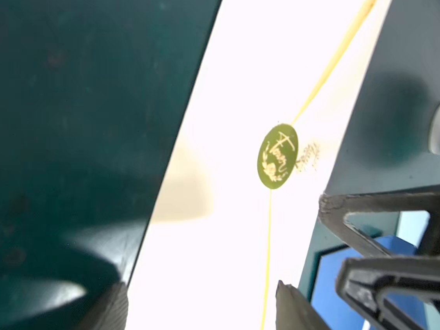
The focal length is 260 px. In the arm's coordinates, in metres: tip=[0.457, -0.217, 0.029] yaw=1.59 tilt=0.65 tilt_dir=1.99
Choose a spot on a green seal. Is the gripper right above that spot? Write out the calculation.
Green seal: at (277, 154)
Where the gripper would land: (181, 273)
Gap right in the image ≈ 0.054 m
Gap up in the image ≈ 0.040 m
Image right, in the arm's axes = (cos(yaw), sin(yaw)) = (cos(1.59), sin(1.59)) = (-0.019, 1.000)
Image up, in the arm's axes = (-sin(yaw), cos(yaw)) = (-1.000, -0.019)
Move = gap right · image right + gap up · image up = 0.054 · (-0.019, 1.000) + 0.040 · (-1.000, -0.019) = (-0.041, 0.053) m
Goal = tip + move = (0.457, -0.217) + (-0.041, 0.053) = (0.416, -0.164) m
Length of the move = √((-0.041)² + 0.053²) = 0.067 m
Lined up (within 0.02 m)? 0.067 ≥ 0.02, so no
